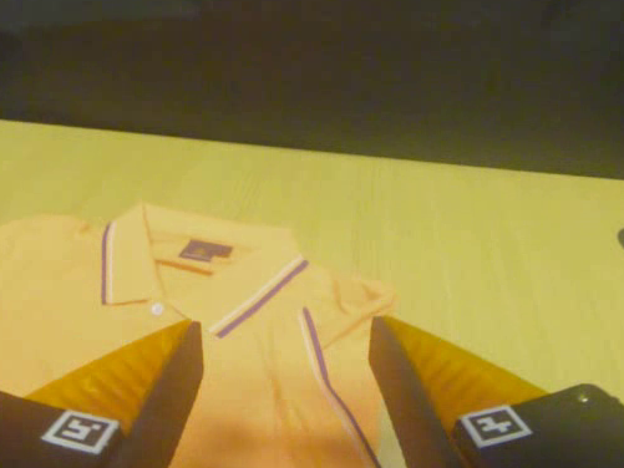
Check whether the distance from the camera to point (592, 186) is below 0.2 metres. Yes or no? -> no
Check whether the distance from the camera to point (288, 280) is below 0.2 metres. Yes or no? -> no
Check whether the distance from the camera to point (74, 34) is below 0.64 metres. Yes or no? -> yes
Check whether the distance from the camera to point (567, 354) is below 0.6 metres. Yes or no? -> yes
